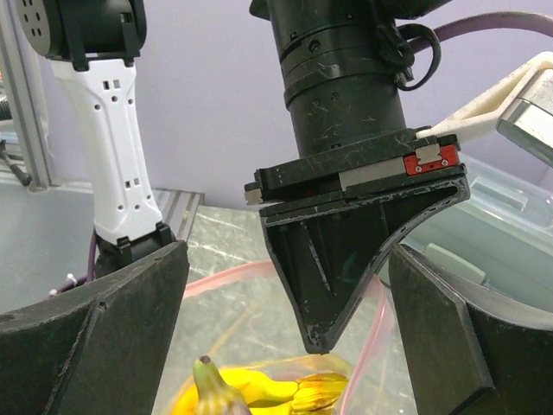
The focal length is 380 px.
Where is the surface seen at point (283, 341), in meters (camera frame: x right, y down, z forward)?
(0.011, 0.191, 0.538)

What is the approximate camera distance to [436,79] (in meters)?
0.66

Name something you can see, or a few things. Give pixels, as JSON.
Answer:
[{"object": "bananas", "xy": [250, 389]}]

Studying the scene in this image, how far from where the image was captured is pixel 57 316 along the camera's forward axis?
8.0 centimetres

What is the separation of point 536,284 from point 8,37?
2.775ft

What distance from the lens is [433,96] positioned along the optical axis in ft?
2.22

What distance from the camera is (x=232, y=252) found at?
0.68 metres

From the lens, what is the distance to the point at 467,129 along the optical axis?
0.14m

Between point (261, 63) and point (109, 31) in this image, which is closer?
point (109, 31)

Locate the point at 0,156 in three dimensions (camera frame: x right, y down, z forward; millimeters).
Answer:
(-565, -106, 803)

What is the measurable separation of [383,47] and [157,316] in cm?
14.9

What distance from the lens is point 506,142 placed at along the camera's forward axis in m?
0.72

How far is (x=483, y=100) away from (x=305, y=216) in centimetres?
8.9

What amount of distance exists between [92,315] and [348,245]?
125 millimetres

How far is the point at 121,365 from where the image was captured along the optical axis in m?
0.10

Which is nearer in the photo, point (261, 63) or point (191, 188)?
point (261, 63)

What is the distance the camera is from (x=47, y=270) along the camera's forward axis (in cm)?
58.2

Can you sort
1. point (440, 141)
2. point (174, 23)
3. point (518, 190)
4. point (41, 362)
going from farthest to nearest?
point (174, 23) → point (518, 190) → point (440, 141) → point (41, 362)
